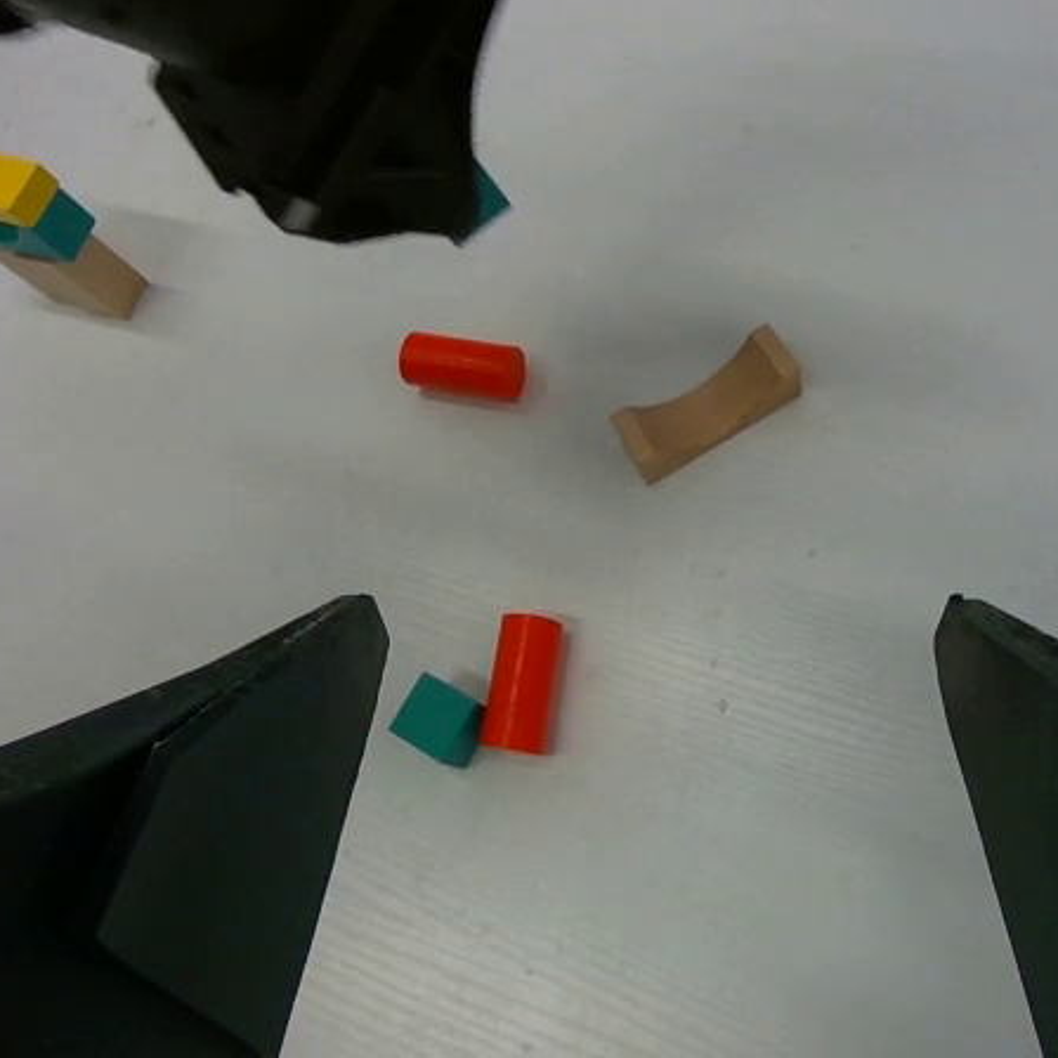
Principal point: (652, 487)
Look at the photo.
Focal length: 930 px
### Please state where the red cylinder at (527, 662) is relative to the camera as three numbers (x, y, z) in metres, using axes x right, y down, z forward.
-0.046, 0.064, 0.341

